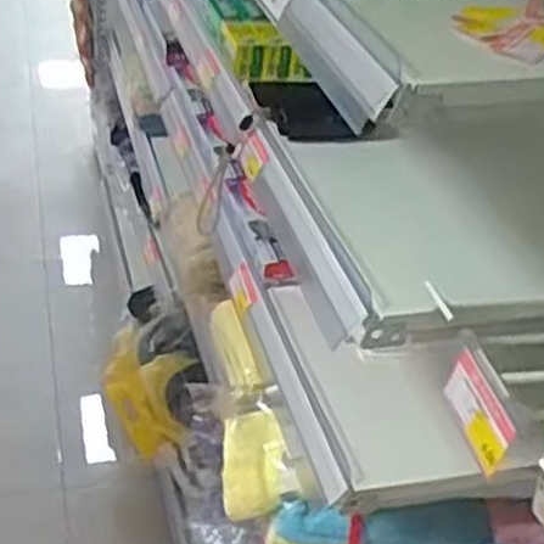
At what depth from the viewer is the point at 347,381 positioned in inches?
40.07

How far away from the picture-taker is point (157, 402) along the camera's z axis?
172.1 centimetres

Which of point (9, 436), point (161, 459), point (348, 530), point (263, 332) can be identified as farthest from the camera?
point (9, 436)

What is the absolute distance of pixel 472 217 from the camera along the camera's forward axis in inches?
42.07

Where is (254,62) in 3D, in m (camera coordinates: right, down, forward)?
(-0.020, -0.247, 1.073)

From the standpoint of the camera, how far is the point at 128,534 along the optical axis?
1.728 metres

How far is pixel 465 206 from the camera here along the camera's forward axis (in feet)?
3.474

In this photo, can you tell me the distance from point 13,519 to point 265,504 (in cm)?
101.0

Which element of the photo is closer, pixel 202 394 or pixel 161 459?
pixel 202 394

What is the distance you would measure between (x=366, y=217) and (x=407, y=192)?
55 mm

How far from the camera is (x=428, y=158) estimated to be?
3.321 ft

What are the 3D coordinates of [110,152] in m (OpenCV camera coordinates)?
(-0.430, -0.317, 2.411)

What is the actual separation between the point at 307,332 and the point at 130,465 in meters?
0.835

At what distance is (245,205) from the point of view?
114.2cm

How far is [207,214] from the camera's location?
3.462 ft

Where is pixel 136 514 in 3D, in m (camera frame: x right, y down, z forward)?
(-0.254, 0.453, 1.750)

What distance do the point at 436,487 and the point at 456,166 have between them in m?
0.348

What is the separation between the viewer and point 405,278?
1.118 metres

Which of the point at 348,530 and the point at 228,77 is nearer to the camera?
the point at 348,530

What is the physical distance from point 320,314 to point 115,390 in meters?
0.861

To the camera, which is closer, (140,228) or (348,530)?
(348,530)

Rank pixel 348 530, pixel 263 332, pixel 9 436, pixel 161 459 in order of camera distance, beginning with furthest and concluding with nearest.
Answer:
1. pixel 9 436
2. pixel 161 459
3. pixel 263 332
4. pixel 348 530

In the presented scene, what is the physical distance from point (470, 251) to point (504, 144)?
14.3 cm
